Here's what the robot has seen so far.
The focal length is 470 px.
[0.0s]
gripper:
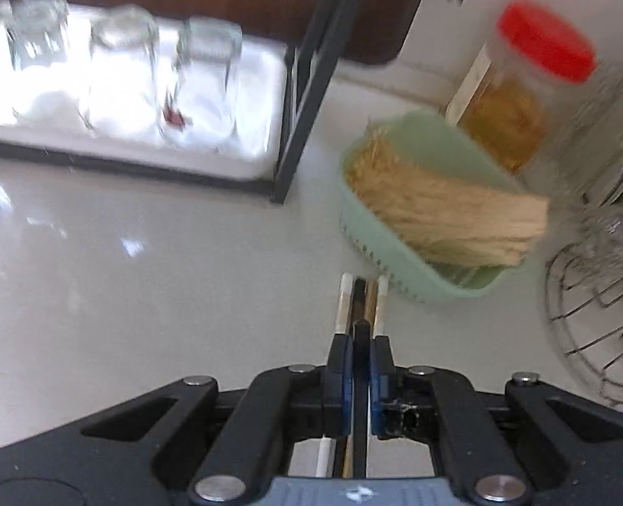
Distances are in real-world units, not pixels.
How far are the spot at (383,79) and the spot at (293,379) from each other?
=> Approx. 42.4cm
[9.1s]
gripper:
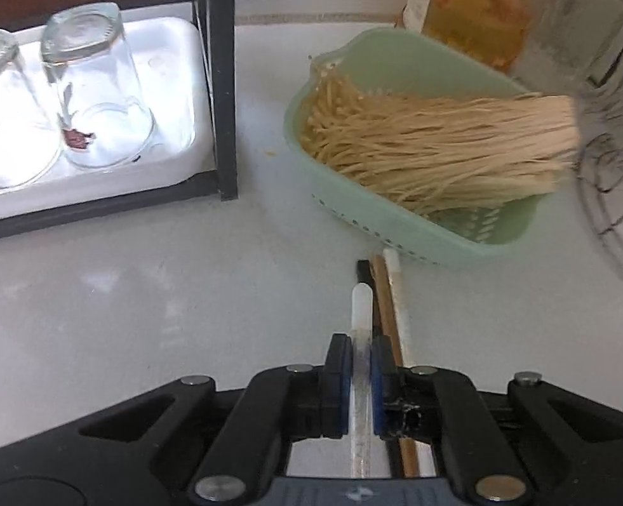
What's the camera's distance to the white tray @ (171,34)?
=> Approx. 31.7cm
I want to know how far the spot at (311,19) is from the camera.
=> Approx. 37.3cm
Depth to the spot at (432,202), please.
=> Approx. 24.5cm
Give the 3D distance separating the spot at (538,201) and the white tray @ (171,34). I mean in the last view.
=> Approx. 27.5cm
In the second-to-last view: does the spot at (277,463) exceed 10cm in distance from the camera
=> No
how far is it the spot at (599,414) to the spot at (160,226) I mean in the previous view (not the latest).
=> Approx. 30.1cm
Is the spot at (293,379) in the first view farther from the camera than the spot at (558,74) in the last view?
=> No
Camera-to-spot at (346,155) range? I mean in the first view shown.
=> Approx. 31.8cm
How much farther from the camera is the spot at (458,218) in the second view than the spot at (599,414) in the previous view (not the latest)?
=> 18.2cm
